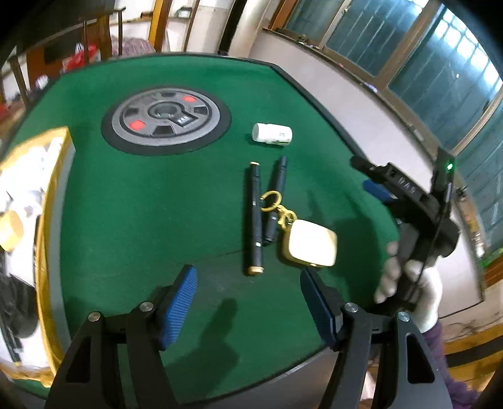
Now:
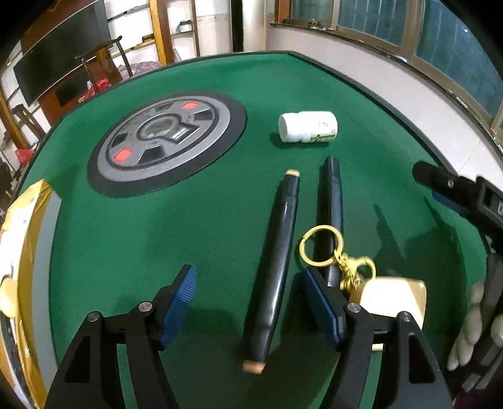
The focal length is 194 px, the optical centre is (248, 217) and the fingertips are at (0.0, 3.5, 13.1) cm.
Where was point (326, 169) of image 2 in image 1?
[278, 162]
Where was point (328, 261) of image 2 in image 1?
[270, 208]
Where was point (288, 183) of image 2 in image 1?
[254, 168]
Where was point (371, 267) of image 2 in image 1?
[295, 215]
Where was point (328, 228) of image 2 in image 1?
[273, 192]
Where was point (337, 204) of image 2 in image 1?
[282, 183]
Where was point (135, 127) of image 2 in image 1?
[145, 106]
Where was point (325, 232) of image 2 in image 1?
[272, 195]
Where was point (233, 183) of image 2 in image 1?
[219, 161]
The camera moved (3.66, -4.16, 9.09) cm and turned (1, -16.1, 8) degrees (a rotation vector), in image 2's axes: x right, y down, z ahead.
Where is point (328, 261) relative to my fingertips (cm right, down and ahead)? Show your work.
Same point in image 1: (270, 208)
Lens distortion: small
Without the rotation = (270, 208) rotated by (-1, 16.1, -8) degrees = (327, 204)
Disparity in y = 204 - 261 = -57 px
Pixels from centre = 204 - 217 = -13 px
Depth = (focal length * move down - pixels from centre * move ahead) / disparity = (194 * (-4.16) - (-13) * 9.09) / (-57) = (-807.04 - (-118.17)) / (-57) = -688.87 / (-57) = 12.1 cm
Right of the camera: about 5.4 cm
Down from the camera: about 3.0 cm
Offset = (right, down, depth) - fingertips = (5.4, 3.0, 12.1) - (0.0, 3.5, 13.1) = (5.4, -0.5, -1.0) cm
Is that point where the fingertips would close? no
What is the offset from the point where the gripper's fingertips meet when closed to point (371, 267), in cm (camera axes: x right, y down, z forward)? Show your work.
Same point in image 1: (295, 215)
Lens distortion: too large to triangulate
Estimated depth: about 12.0 cm
Right of the camera: about 9.2 cm
Down from the camera: about 3.8 cm
Offset = (right, down, depth) - fingertips = (9.2, 3.8, 12.0) - (0.0, 3.5, 13.1) = (9.2, 0.3, -1.1) cm
Is that point where the fingertips would close? no
